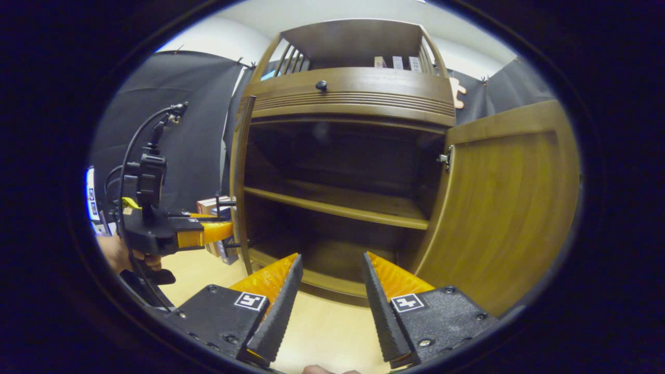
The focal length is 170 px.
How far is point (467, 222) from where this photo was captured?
17.4 cm

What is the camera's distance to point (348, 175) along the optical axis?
0.633 m

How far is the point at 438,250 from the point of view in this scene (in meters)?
0.243

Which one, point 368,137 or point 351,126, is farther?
point 368,137

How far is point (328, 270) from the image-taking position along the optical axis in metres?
0.516

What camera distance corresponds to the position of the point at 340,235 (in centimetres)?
75.9

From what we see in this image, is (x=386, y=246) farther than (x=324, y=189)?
Yes

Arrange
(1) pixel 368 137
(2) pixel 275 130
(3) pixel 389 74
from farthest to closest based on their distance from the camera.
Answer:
(1) pixel 368 137
(2) pixel 275 130
(3) pixel 389 74

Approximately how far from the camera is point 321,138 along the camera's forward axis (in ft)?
2.083

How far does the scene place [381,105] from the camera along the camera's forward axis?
0.898 ft

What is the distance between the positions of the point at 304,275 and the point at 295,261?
418 mm

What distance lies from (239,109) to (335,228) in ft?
2.180

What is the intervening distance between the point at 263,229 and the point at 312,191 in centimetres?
31.4

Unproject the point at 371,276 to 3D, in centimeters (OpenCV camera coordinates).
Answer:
(2.7, 7.1, 10.5)

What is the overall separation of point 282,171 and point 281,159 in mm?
57

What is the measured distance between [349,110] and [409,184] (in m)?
0.412

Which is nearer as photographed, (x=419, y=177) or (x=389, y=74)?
(x=389, y=74)

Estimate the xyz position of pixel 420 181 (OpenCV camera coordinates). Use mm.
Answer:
(280, -36, 486)

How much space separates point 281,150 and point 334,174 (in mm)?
234

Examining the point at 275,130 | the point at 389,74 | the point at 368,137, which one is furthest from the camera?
the point at 368,137

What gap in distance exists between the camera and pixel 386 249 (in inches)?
27.42

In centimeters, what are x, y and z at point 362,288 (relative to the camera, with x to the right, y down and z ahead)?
(9.2, 34.7, 43.7)

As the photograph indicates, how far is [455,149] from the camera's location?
0.741ft
